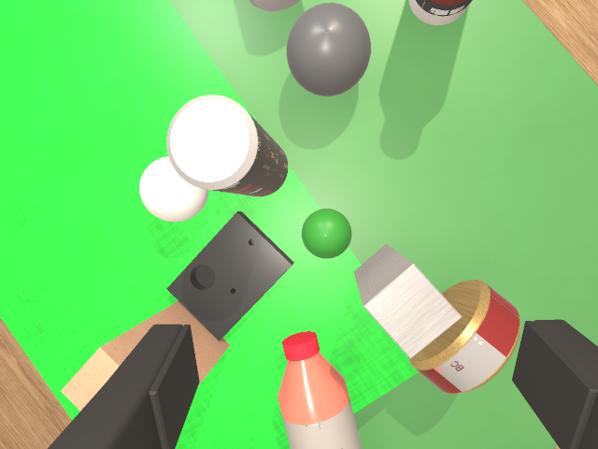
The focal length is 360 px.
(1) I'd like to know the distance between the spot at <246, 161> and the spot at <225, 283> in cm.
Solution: 16.0
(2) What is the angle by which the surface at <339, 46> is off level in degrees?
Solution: 23
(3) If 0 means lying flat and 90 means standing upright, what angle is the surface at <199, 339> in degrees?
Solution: 90
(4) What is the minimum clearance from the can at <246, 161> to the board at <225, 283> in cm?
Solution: 1.7
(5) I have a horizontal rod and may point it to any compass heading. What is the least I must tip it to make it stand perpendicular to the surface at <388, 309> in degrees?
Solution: 90
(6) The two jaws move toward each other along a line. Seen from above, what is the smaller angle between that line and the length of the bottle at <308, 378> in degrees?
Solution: 77
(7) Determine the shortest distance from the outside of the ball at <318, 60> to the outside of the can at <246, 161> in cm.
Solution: 4.9
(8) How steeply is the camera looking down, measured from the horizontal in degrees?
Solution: 83
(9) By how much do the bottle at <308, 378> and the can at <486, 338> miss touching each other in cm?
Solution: 5.6
